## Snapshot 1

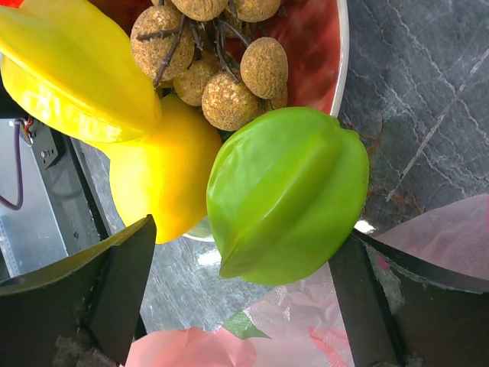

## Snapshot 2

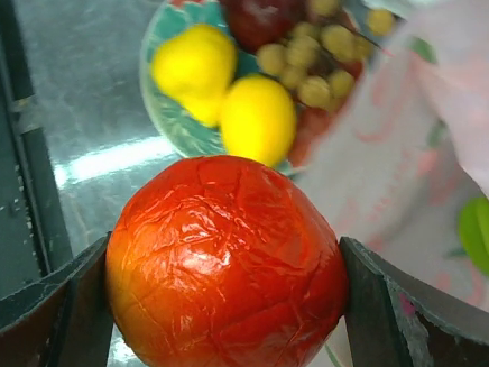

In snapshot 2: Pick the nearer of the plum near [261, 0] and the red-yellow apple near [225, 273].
the red-yellow apple
